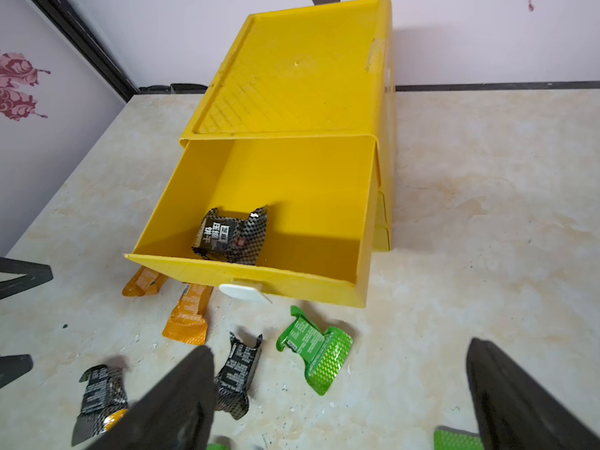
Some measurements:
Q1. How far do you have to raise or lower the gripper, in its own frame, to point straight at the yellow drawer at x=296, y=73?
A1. Move 5.2 centimetres up.

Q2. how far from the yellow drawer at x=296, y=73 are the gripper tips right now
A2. About 27.1 centimetres straight-line.

